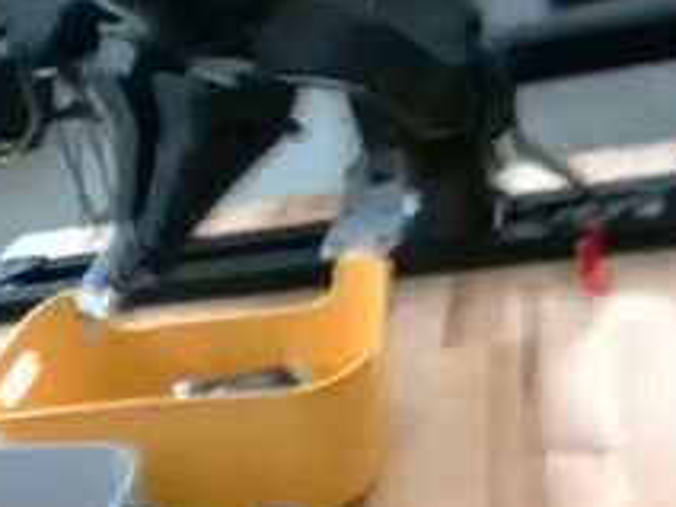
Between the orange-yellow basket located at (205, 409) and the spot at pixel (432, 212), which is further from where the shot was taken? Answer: The spot at pixel (432, 212)
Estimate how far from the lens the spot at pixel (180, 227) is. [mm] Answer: About 391 millimetres
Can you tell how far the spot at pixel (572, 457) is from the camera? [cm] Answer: About 50.2 centimetres
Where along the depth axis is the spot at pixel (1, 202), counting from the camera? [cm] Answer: About 404.0 centimetres
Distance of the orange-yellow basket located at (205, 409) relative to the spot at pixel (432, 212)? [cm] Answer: About 29.1 centimetres
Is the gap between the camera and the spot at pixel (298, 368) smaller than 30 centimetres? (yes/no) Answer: No
